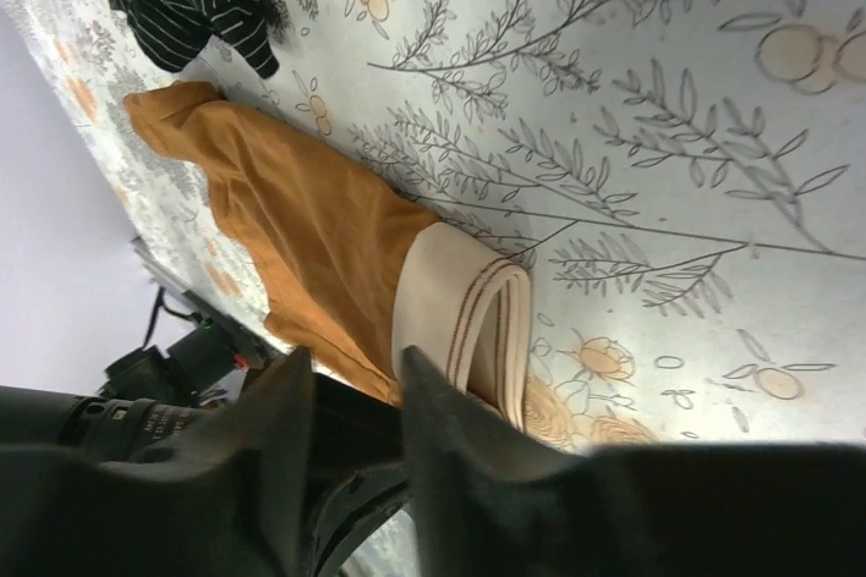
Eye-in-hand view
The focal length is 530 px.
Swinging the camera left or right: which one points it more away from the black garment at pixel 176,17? right
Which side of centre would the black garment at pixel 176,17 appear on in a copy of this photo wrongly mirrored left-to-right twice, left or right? left
